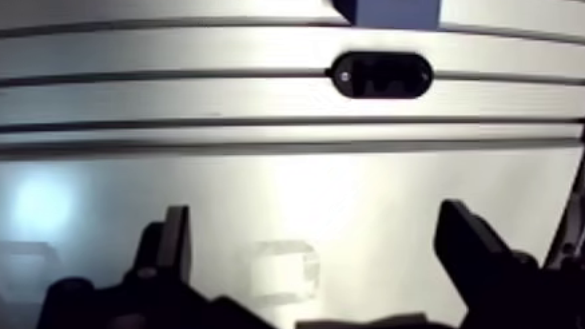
**Question:** Suppose a robot drags the black oval holder at pixel <382, 74> a little to the right. Relative to the image, is that away from the centre or toward the centre?
[A] away from the centre [B] toward the centre
**Answer:** [A] away from the centre

**Question:** Suppose the image is mirrored so that its left and right trade places. Is the black oval holder at pixel <382, 74> then on the right or left side?
[A] right [B] left
**Answer:** [B] left

